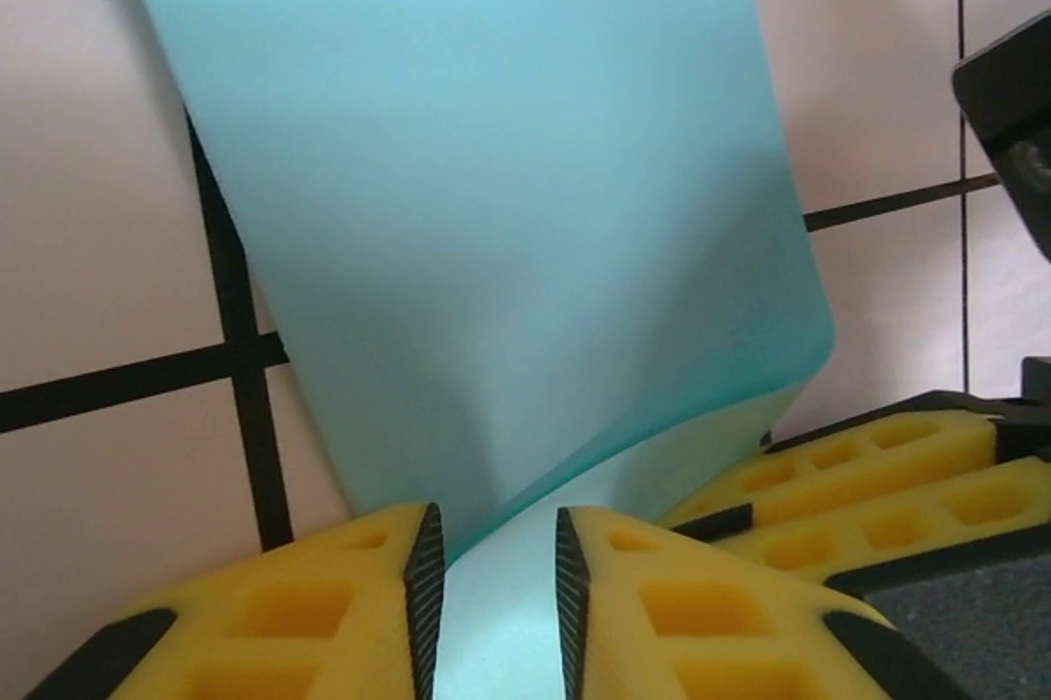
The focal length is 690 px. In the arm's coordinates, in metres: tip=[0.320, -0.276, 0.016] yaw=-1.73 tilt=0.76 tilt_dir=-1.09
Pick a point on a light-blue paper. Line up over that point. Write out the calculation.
Light-blue paper: at (475, 84)
Going straight down, the gripper lands at: (468, 520)
Error right in the image ≈ 0.000 m
Error up in the image ≈ 0.062 m
Image right, in the arm's axes = (cos(yaw), sin(yaw)) = (cos(-1.73), sin(-1.73)) = (-0.159, -0.987)
Image up, in the arm's axes = (-sin(yaw), cos(yaw)) = (0.987, -0.159)
Move = error right · image right + error up · image up = 0.000 · (-0.159, -0.987) + 0.062 · (0.987, -0.159) = (0.061, -0.010) m
New position = tip + move = (0.320, -0.276) + (0.061, -0.010) = (0.381, -0.286) m
Distance to move = √(0.061² + (-0.010)²) = 0.062 m
Lined up to begin with (within 0.02 m)? 0.062 ≥ 0.02, so no
